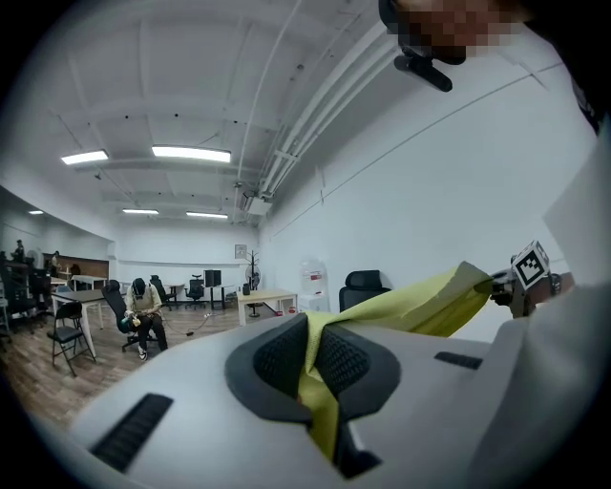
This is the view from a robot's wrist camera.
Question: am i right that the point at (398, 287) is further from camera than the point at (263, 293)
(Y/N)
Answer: N

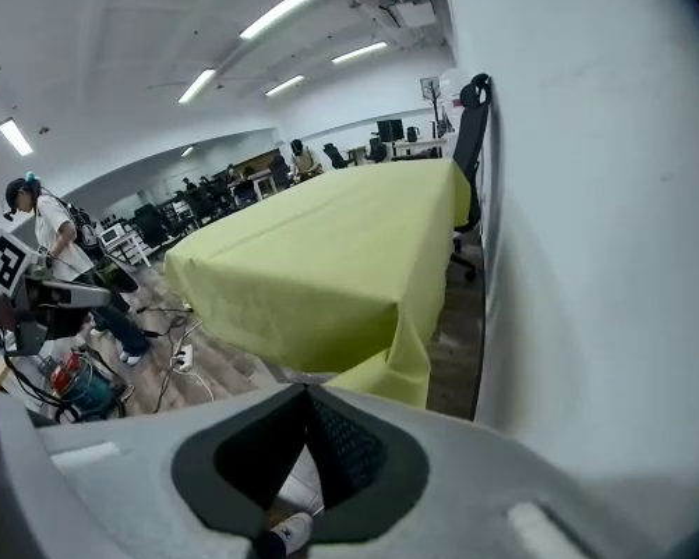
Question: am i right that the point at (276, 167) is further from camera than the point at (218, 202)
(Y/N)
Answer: N

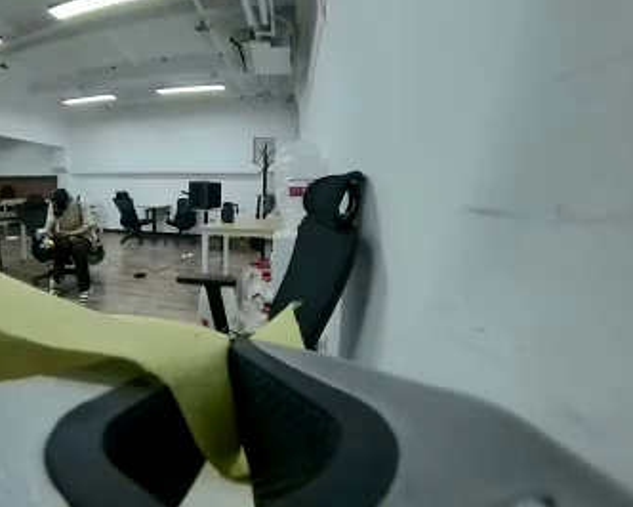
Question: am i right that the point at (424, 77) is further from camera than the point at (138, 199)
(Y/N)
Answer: N

